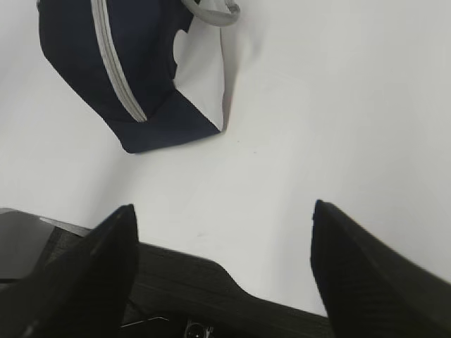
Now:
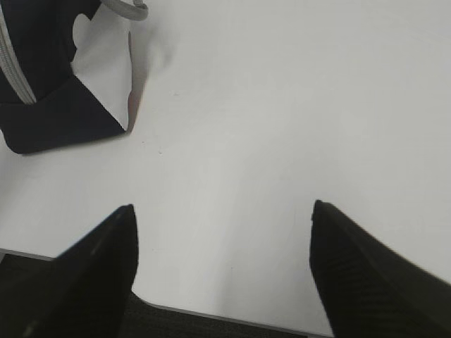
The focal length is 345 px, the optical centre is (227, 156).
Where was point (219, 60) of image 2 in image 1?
[310, 48]
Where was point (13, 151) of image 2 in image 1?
[127, 152]
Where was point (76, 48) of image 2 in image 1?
[176, 65]
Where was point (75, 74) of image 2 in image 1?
[176, 88]
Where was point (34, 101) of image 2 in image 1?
[144, 119]
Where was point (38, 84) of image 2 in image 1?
[147, 104]
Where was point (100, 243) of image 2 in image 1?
on the gripper
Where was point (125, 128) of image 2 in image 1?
[220, 129]
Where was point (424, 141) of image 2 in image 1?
out of view
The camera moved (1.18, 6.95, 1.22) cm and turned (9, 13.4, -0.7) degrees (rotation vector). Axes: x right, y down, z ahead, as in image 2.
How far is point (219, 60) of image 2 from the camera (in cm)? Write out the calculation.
In image 1: (310, 48)
Lens distortion: small
With the camera's turn undone = (310, 48) rotated by (-9, -13.4, 0.7) degrees = (227, 108)
Disparity in y = 108 − 60 = 48 px
Pixels from centre = 108 − 156 = -48 px
Depth = (focal length × move down − pixels from centre × move ahead) ÷ disparity = (345 × 6.95 − (-48) × 1.22) ÷ 48 = (2397.75 − (-58.56)) ÷ 48 = 2456.31 ÷ 48 = 51.2 cm
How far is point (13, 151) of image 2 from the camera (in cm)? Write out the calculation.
In image 1: (127, 152)
Lens distortion: small
With the camera's turn undone = (127, 152) rotated by (-9, -13.4, 0.7) degrees = (29, 207)
Disparity in y = 207 − 151 = 56 px
Pixels from centre = 207 − 156 = 51 px
Depth = (focal length × move down − pixels from centre × move ahead) ÷ disparity = (345 × 6.95 − 51 × 1.22) ÷ 56 = (2397.75 − 62.22) ÷ 56 = 2335.53 ÷ 56 = 41.7 cm
